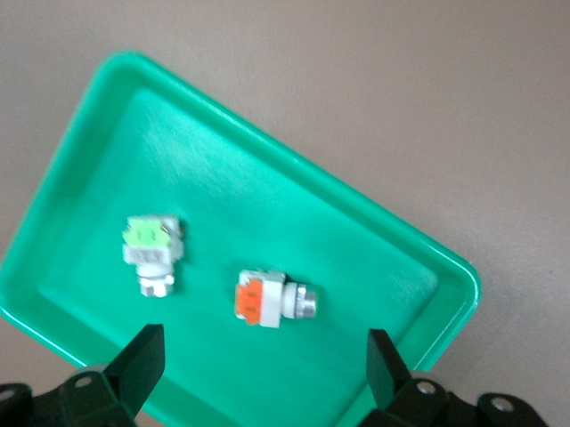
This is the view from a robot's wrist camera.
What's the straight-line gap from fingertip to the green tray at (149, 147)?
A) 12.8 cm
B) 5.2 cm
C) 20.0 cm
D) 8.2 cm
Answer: C
